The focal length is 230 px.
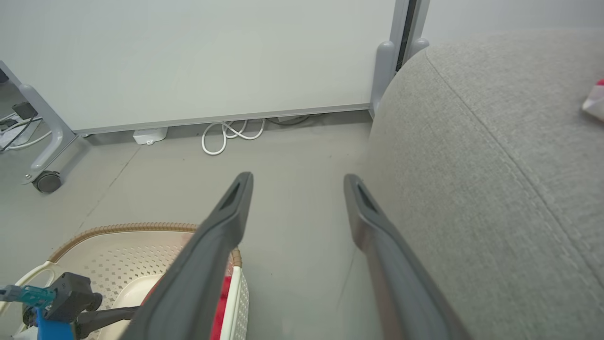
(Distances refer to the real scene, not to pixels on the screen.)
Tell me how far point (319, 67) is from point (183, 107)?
0.39m

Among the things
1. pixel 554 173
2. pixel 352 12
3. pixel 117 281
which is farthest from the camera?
pixel 352 12

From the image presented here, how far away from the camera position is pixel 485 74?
7.49 inches

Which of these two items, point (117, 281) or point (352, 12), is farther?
point (352, 12)

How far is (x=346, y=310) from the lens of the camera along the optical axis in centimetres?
38.3

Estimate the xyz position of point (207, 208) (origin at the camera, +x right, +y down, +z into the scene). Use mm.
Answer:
(-223, 95, 549)

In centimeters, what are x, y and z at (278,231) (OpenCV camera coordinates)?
(-4.8, 13.5, 49.4)

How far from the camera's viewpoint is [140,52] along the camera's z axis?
53.3 cm

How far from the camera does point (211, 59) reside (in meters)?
0.55

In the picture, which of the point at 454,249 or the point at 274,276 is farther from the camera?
the point at 274,276

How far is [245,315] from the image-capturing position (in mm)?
333

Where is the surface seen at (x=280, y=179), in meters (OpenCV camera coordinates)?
(-0.053, 0.029, 0.592)

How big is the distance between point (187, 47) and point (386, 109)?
48.9 cm

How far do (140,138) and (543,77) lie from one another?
89.8cm

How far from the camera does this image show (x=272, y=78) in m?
0.59

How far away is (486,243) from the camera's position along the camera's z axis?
132mm

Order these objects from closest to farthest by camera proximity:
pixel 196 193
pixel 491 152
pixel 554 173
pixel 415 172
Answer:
pixel 554 173 → pixel 491 152 → pixel 415 172 → pixel 196 193

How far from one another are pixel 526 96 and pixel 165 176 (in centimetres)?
71.9

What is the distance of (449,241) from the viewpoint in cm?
15.9

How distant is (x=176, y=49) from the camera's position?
53.3 cm

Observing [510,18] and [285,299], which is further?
[510,18]

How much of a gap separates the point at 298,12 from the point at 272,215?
1.457 ft

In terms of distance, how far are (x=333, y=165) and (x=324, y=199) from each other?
11.3cm
